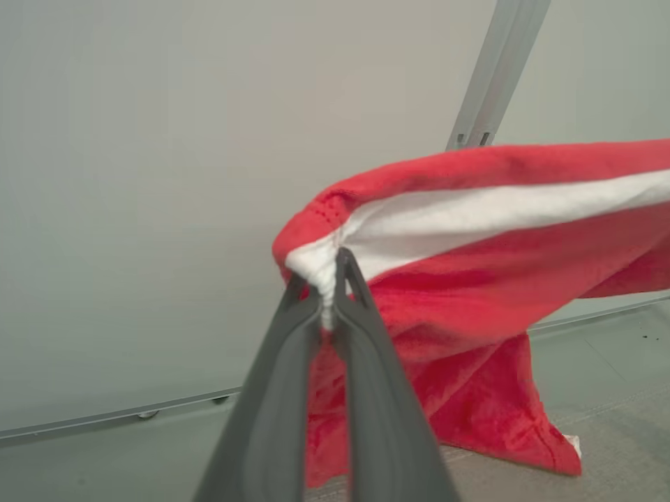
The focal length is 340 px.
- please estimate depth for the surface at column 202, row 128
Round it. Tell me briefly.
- Its depth is about 26 centimeters.
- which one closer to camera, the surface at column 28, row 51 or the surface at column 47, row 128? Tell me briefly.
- I'd say the surface at column 28, row 51.
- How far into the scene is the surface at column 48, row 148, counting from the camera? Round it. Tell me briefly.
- 24 centimeters from the camera.
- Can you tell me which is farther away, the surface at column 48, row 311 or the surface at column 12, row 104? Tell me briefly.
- The surface at column 48, row 311, it's more distant.
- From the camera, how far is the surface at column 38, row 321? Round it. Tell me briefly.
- It's about 31 centimeters away.
